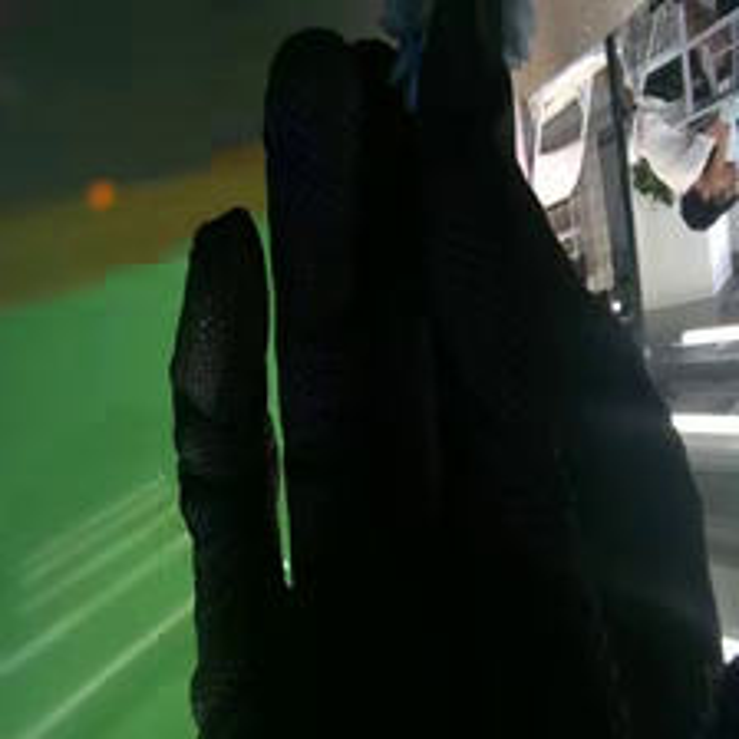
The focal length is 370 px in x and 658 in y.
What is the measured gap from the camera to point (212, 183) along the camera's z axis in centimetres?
23.6

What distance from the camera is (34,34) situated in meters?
0.12

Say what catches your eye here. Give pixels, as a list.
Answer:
- blue flower (404, 31)

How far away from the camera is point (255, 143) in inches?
8.76

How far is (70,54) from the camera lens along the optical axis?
0.13 metres

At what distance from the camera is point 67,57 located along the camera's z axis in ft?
0.42

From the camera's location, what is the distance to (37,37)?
119 millimetres
